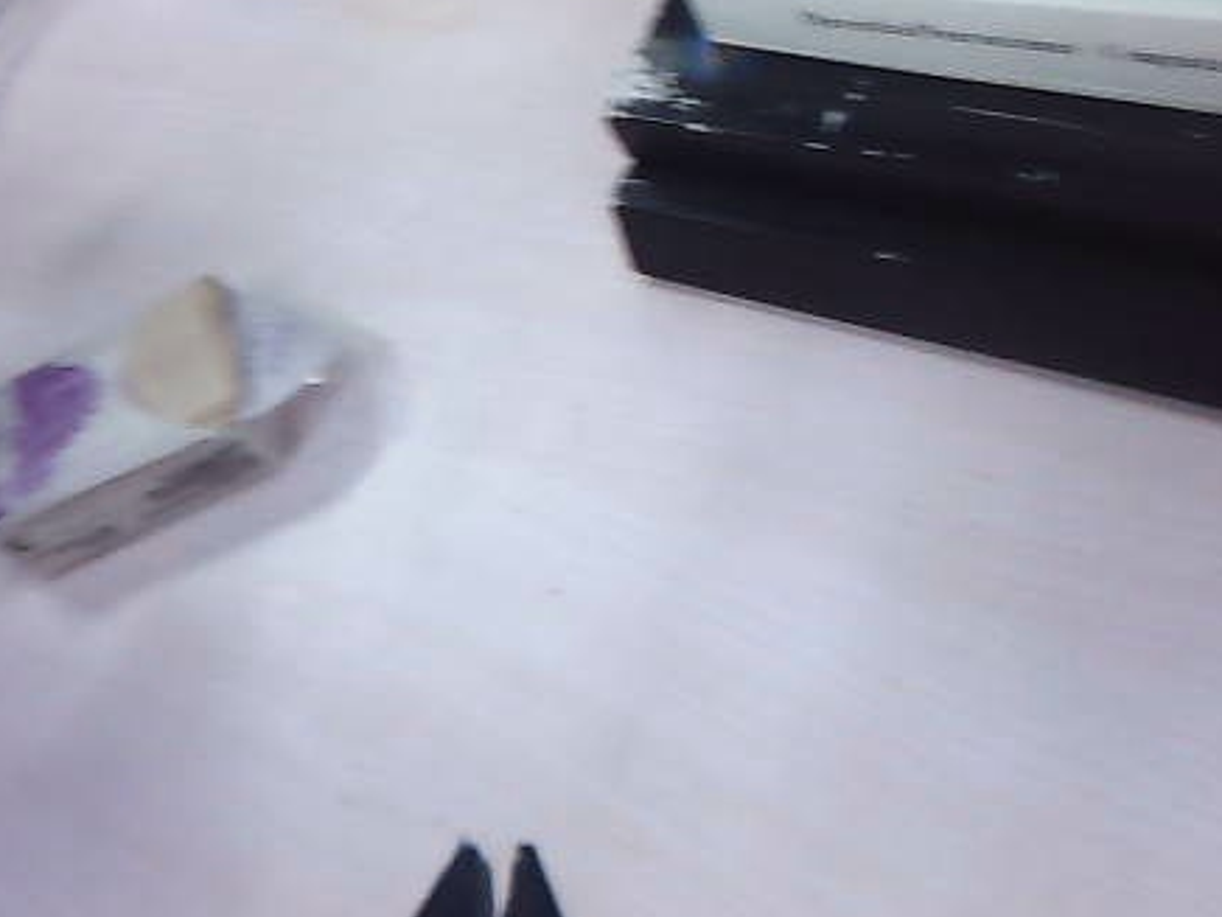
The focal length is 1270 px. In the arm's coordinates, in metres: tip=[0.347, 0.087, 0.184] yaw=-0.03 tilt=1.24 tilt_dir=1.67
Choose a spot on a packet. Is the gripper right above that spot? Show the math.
Packet: pixel (135, 422)
Spot straight below the gripper: below the image
Offset right in the image ≈ -0.168 m
Offset up in the image ≈ 0.158 m
Image right, in the arm's axes = (cos(yaw), sin(yaw)) = (cos(-0.03), sin(-0.03)) = (1.000, -0.030)
Image up, in the arm's axes = (-sin(yaw), cos(yaw)) = (0.030, 1.000)
Move = offset right · image right + offset up · image up = -0.168 · (1.000, -0.030) + 0.158 · (0.030, 1.000) = (-0.163, 0.163) m
New position = tip + move = (0.347, 0.087) + (-0.163, 0.163) = (0.184, 0.250) m
Distance to move = √((-0.163)² + 0.163²) = 0.231 m
Lined up (within 0.02 m)? 0.231 ≥ 0.02, so no
